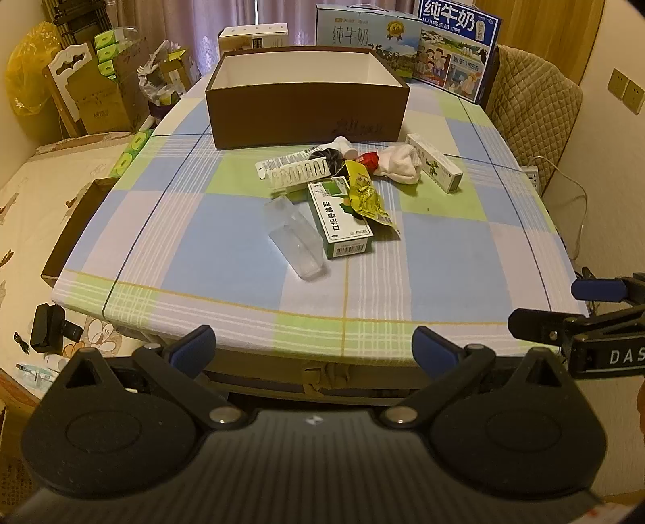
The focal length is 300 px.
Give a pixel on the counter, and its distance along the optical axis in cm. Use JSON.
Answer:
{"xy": [202, 249], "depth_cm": 36.8}

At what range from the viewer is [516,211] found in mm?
437

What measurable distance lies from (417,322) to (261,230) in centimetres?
22.5

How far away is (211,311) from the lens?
316 mm

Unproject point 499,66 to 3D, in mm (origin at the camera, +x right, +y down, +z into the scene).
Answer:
(558, -570, 638)

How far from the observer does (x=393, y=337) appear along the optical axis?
30.4 centimetres

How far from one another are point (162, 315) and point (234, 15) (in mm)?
1746

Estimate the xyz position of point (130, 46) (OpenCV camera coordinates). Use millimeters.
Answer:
(-843, -960, 926)

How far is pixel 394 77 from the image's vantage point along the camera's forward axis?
48.4 centimetres

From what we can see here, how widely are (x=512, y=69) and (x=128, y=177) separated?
106.2 cm

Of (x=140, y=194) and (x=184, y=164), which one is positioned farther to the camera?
(x=184, y=164)

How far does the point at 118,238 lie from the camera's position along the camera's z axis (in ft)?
1.226

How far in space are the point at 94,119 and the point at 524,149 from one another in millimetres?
1797

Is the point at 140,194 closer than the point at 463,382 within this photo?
No

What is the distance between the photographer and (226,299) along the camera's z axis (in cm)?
32.5

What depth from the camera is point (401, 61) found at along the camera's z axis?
66.9cm

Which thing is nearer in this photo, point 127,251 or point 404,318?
point 404,318

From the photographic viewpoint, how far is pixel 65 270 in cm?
33.2
